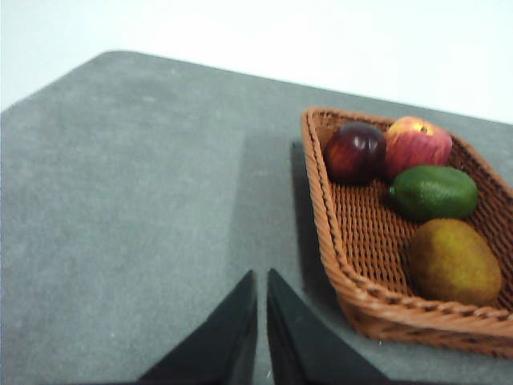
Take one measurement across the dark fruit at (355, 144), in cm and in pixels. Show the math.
Actual size ≈ 6.6 cm
Endpoints: (355, 121), (355, 184)
Apparent size = 184 - 121 = 63 px
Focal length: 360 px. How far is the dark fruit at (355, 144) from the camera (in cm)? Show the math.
Depth = focal length × actual size / apparent size = 360 × 6.6 / 63 = 37.7 cm
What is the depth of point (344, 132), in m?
0.373
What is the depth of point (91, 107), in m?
0.450
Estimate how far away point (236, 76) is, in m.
0.664
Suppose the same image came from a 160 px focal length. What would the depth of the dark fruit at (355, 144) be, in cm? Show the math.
Depth = focal length × actual size / apparent size = 160 × 6.6 / 63 = 16.8 cm
